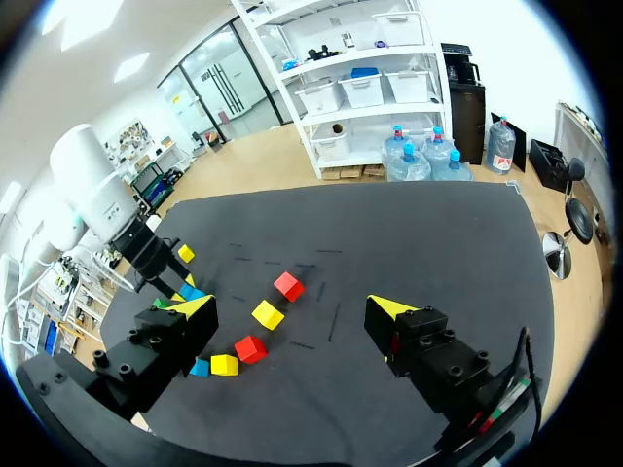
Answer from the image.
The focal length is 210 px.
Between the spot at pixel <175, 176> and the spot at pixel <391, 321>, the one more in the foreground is the spot at pixel <391, 321>.
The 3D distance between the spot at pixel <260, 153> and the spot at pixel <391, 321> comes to 307.8 cm.
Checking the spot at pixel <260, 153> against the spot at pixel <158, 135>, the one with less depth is the spot at pixel <260, 153>.
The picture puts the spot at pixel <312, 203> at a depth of 44.5 cm.
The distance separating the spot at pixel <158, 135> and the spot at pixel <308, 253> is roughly 541.2 cm.
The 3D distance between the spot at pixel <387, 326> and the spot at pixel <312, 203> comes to 37.9 cm.
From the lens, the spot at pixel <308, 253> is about 35.9 cm away.
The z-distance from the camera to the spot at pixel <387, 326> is 7.8 cm.
